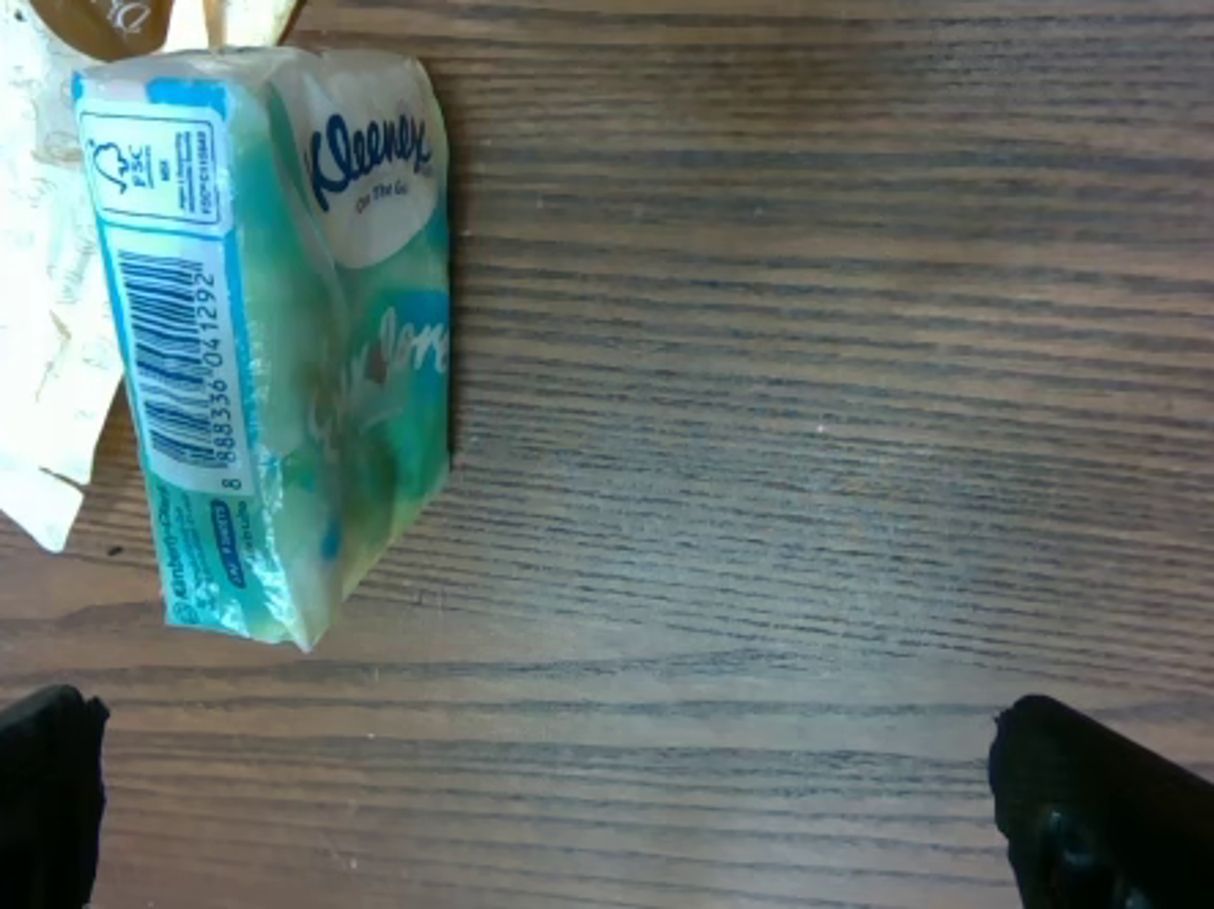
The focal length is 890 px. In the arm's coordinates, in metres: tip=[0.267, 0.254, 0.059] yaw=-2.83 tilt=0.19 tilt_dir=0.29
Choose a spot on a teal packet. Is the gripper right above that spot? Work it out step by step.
Teal packet: pixel (264, 151)
Spot straight below the gripper: (646, 456)
Gap right in the picture ≈ -0.036 m
Gap up in the picture ≈ 0.057 m
Picture right, in the arm's axes = (cos(yaw), sin(yaw)) = (cos(-2.83), sin(-2.83)) = (-0.952, -0.307)
Picture up, in the arm's axes = (-sin(yaw), cos(yaw)) = (0.307, -0.952)
Move = gap right × picture right + gap up × picture up = -0.036 × (-0.952, -0.307) + 0.057 × (0.307, -0.952) = (0.052, -0.043) m
Target = tip + move = (0.267, 0.254) + (0.052, -0.043) = (0.319, 0.211) m
Length of the move = √(0.052² + (-0.043)²) = 0.067 m
Lined up (within 0.02 m)? 0.067 ≥ 0.02, so no
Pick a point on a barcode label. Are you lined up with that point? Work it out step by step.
Barcode label: pixel (174, 283)
Spot straight below the gripper: (646, 456)
Gap right in the picture ≈ -0.048 m
Gap up in the picture ≈ 0.043 m
Picture right, in the arm's axes = (cos(yaw), sin(yaw)) = (cos(-2.83), sin(-2.83)) = (-0.952, -0.307)
Picture up, in the arm's axes = (-sin(yaw), cos(yaw)) = (0.307, -0.952)
Move = gap right × picture right + gap up × picture up = -0.048 × (-0.952, -0.307) + 0.043 × (0.307, -0.952) = (0.059, -0.026) m
Target = tip + move = (0.267, 0.254) + (0.059, -0.026) = (0.326, 0.228) m
Length of the move = √(0.059² + (-0.026)²) = 0.064 m
Lined up (within 0.02 m)? 0.064 ≥ 0.02, so no
